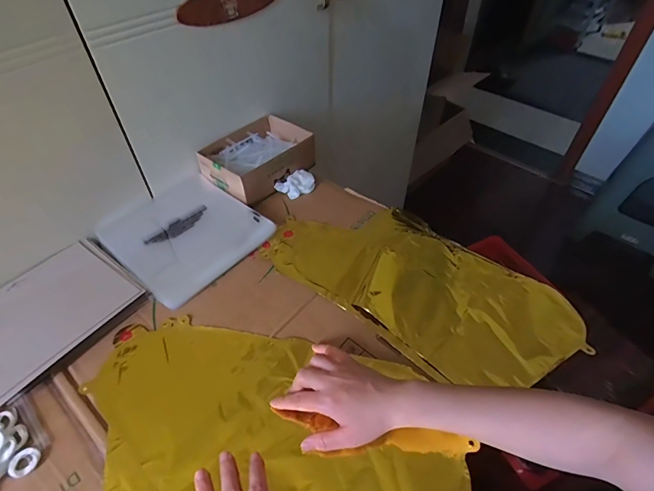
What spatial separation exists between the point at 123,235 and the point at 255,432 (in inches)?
15.10

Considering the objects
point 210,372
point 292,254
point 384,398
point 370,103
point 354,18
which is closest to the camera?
point 384,398

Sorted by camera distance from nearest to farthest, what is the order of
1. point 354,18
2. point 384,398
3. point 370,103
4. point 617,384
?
point 384,398 < point 617,384 < point 354,18 < point 370,103

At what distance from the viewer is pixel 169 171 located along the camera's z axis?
68.7 cm

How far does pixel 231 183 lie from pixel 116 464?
0.42 metres

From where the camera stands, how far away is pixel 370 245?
60.2 cm

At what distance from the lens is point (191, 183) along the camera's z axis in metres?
0.69

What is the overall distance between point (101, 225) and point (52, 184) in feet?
0.32

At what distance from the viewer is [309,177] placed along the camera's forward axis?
709mm

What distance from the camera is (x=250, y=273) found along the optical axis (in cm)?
57.0

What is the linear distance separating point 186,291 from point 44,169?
12.44 inches

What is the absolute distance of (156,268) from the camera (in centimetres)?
56.0

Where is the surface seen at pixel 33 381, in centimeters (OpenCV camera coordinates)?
(-35.7, 16.6, 45.6)

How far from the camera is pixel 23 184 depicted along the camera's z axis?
1.908 ft

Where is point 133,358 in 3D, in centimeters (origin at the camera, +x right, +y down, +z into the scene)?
(-24.2, 14.1, 47.1)

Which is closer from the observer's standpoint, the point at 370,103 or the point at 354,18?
the point at 354,18

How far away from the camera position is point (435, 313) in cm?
51.7

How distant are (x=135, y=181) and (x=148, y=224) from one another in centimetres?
10.4

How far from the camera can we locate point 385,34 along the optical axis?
3.558 feet

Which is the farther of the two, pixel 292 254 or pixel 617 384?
pixel 617 384

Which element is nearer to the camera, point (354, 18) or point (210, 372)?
point (210, 372)

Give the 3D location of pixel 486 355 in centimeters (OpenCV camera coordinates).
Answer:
(20.1, 13.9, 48.2)

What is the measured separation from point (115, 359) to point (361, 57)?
3.396ft
